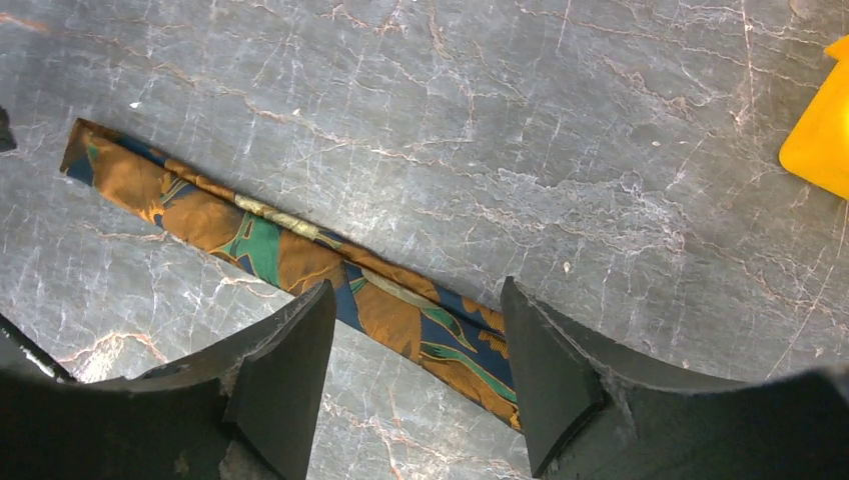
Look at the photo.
> Does the end effector need a leftward or rightward shift to align with the yellow tray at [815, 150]? Answer in a sentence.
To bring the tool in line with the yellow tray, nudge it right.
> depth from camera for the yellow tray
Answer in a sentence.
The distance from the camera to the yellow tray comes out to 6.9 inches.
